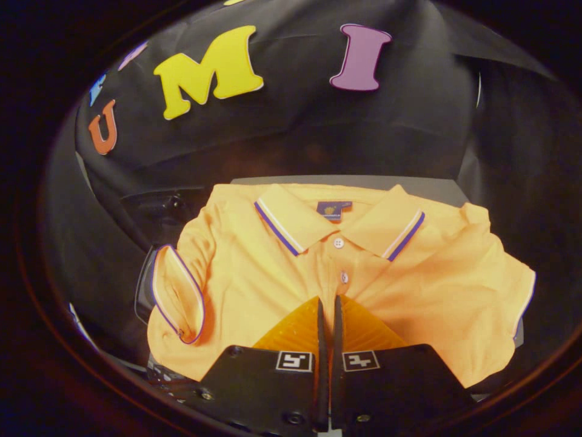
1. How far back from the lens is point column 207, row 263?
~193 mm
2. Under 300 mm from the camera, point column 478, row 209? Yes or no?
Yes
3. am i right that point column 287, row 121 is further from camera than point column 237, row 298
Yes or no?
Yes
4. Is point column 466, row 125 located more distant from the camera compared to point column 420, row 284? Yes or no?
Yes
